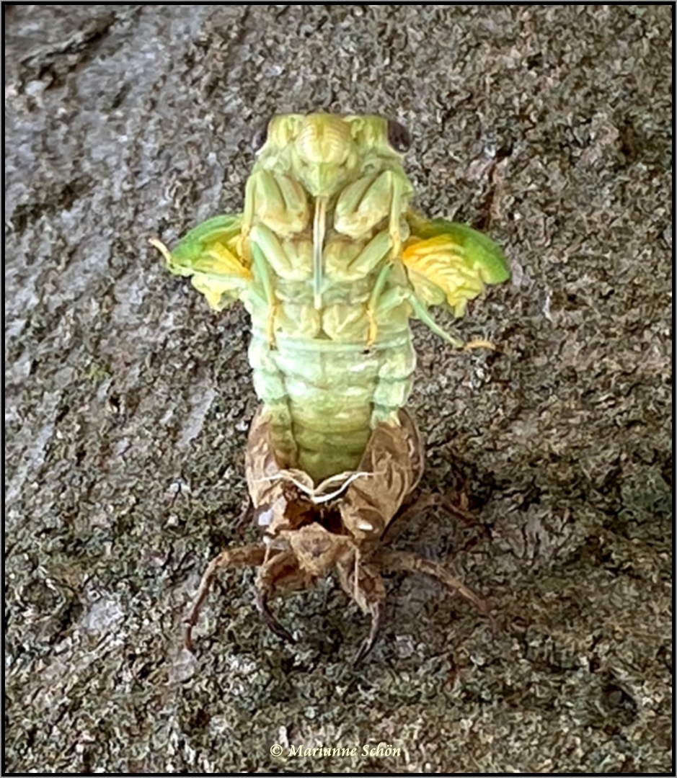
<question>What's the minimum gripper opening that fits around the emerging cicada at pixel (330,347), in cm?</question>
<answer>Best guess: 3.1cm.</answer>
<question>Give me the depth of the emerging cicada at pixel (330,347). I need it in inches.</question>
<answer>Close to 6.1in.</answer>
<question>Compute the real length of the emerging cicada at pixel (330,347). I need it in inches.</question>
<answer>Around 2.0in, longest side.</answer>
